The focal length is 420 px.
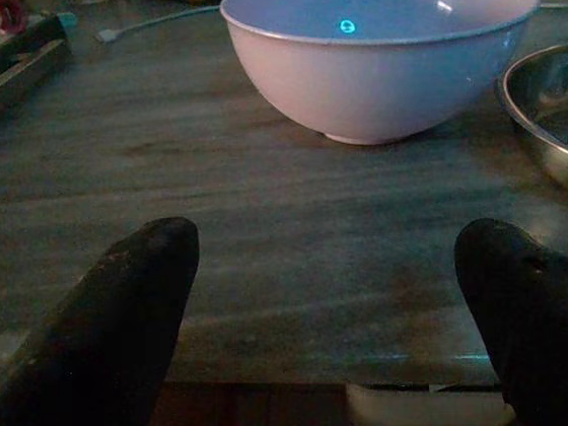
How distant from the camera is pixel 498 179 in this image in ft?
0.61

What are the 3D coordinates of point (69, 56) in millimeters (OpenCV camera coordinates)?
(-177, -130, 349)

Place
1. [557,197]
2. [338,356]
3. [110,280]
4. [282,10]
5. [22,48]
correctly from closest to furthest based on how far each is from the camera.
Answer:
1. [110,280]
2. [338,356]
3. [557,197]
4. [282,10]
5. [22,48]

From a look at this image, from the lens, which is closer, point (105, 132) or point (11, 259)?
point (11, 259)

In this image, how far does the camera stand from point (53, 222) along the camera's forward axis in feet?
0.63

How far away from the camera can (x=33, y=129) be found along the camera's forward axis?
10.23 inches

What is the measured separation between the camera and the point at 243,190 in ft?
0.65

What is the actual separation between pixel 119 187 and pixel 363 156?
0.12 m

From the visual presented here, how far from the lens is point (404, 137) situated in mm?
212

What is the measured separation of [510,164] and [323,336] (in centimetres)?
12.6

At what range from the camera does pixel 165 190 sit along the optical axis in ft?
0.67

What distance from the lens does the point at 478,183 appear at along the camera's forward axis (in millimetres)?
184

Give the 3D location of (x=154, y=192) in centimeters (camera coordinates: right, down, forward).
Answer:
(-6.2, -1.0, 20.3)

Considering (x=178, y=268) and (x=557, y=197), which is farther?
(x=557, y=197)

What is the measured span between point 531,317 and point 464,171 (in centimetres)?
13.7

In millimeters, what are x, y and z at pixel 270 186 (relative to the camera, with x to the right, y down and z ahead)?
(-6, -13, 198)

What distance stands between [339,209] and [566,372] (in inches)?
4.95

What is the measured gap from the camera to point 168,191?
0.20 m

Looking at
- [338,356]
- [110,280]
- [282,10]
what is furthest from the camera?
[282,10]

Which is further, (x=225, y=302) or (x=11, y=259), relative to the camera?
(x=11, y=259)

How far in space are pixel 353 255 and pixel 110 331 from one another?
0.11 m

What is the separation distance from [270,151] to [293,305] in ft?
0.32

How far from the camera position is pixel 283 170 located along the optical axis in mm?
206
